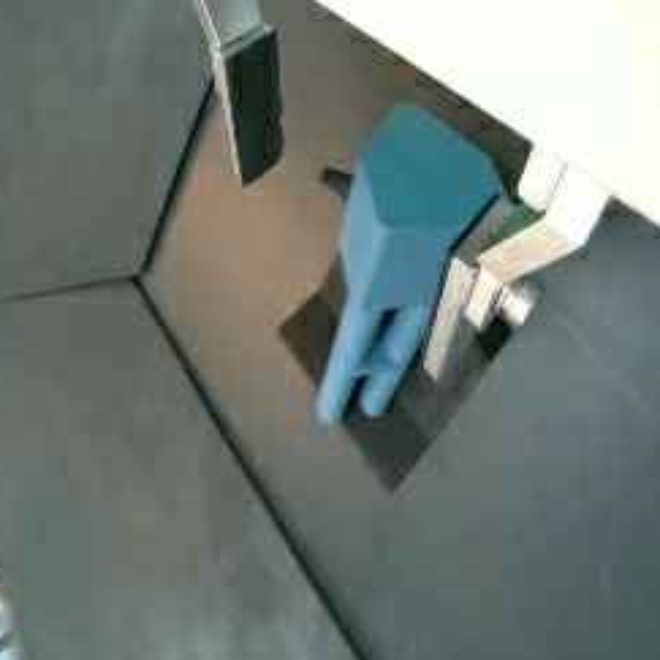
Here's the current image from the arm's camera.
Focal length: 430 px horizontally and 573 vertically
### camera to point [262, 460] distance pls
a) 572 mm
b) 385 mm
b

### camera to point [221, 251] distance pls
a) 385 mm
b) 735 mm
a

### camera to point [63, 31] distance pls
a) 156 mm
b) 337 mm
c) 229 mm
b

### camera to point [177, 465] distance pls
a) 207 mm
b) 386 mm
b

